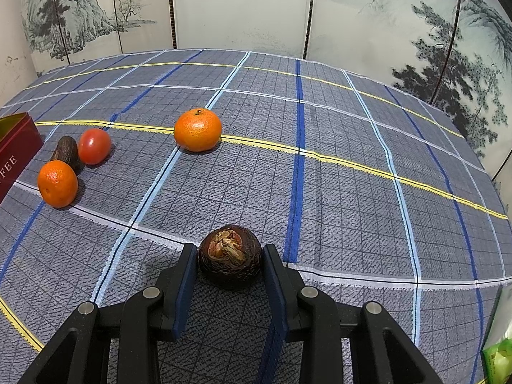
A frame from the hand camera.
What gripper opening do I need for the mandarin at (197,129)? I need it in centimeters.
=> A grasp on the mandarin at (197,129) requires a jaw opening of about 3.9 centimeters.
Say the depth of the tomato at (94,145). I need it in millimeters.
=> The tomato at (94,145) sits 164 millimeters from the camera.
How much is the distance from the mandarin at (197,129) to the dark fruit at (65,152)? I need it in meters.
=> The real-world distance between the mandarin at (197,129) and the dark fruit at (65,152) is approximately 0.120 meters.
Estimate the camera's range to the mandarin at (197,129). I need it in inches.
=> The distance between the lens and the mandarin at (197,129) is 6.6 inches.
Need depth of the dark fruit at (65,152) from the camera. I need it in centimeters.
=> In camera coordinates, the dark fruit at (65,152) has a depth of 15.3 centimeters.
